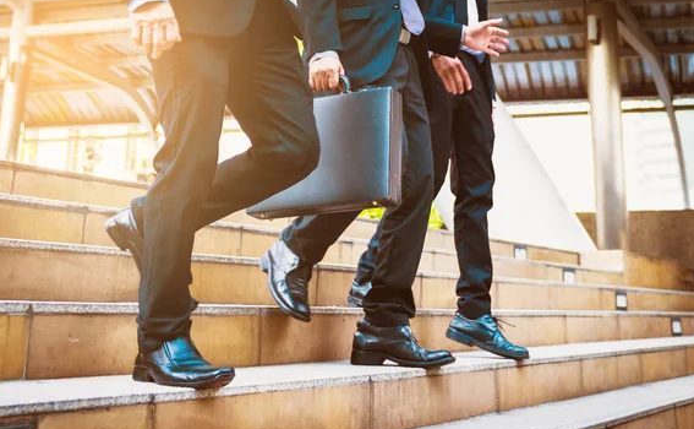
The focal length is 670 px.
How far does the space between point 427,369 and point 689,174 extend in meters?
13.3

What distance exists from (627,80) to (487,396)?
13.0 m

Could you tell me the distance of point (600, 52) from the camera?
9.06m

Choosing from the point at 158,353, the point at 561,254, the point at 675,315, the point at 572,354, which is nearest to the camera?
the point at 158,353

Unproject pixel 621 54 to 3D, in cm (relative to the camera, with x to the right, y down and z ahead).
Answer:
(499, -291, 1224)

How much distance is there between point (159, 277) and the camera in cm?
153

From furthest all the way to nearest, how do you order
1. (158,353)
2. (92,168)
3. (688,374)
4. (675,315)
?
(92,168) > (675,315) > (688,374) > (158,353)

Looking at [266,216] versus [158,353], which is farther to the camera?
[266,216]

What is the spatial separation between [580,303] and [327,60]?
316 centimetres

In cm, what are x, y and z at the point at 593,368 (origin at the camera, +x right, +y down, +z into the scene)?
(107, 67, 294)

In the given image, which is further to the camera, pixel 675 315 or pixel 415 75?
pixel 675 315

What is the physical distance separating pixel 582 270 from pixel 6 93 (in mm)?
10610

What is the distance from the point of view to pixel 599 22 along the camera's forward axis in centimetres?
923

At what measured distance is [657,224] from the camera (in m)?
11.7

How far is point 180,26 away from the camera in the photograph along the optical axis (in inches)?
61.4

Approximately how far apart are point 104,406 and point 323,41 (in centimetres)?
122

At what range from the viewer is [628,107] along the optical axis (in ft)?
46.8

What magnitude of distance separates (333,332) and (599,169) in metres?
7.23

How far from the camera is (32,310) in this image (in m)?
1.61

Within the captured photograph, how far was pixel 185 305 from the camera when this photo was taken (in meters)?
1.56

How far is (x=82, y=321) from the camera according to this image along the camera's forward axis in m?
1.69

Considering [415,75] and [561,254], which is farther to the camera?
[561,254]

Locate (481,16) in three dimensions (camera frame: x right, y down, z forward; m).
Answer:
(0.55, -0.81, 2.76)
